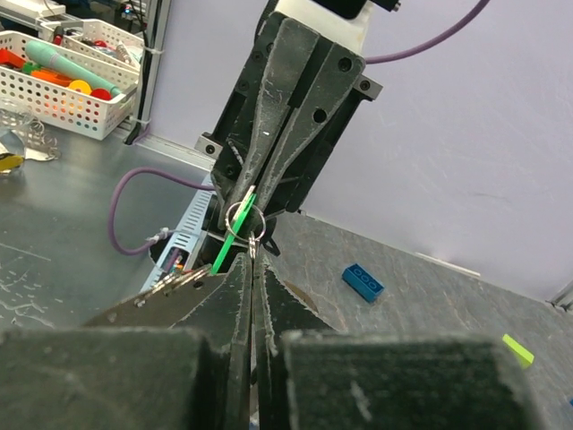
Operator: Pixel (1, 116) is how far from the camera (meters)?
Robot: The depth is 0.622 m.
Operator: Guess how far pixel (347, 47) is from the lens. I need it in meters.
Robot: It's 0.223 m away.
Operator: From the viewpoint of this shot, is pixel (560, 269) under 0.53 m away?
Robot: No
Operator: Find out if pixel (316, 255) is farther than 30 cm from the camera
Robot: Yes
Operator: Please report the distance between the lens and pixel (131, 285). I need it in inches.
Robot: Somewhere near 18.9 in.
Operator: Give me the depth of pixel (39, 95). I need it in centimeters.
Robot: Close to 65.6 cm.
